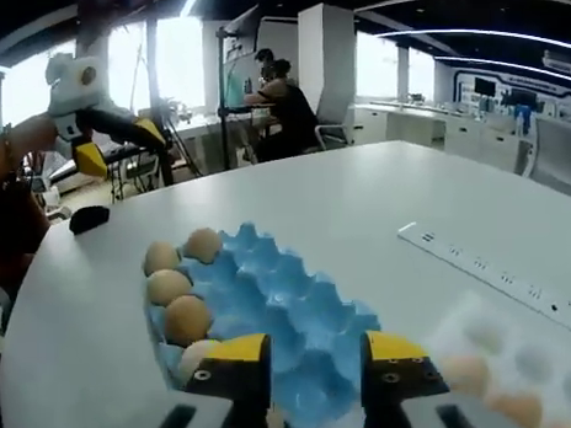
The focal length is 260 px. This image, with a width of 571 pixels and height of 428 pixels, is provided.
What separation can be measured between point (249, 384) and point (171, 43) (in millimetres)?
4605

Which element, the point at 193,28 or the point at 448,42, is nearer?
the point at 193,28

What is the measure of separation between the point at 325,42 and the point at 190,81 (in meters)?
2.27

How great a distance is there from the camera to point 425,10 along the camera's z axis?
3.02 metres

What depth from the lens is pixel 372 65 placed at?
483.0cm

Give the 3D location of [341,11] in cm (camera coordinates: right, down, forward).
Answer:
(82.8, -343.7, 330.5)

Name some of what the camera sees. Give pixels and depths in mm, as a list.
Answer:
- blue egg tray (276,310): 180 mm

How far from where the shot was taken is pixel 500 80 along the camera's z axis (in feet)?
14.46

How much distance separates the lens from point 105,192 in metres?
2.92

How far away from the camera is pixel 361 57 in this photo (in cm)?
467.5

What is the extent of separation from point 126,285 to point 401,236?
0.36 meters

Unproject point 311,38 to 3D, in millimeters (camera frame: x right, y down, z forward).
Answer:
(353, -2901, 3546)

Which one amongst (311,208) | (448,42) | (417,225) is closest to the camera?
(417,225)

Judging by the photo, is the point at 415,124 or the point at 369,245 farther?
the point at 415,124

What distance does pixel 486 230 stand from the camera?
0.31m

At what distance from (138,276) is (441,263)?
0.37 metres

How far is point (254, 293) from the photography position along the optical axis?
0.680 feet

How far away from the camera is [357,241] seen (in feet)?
1.05
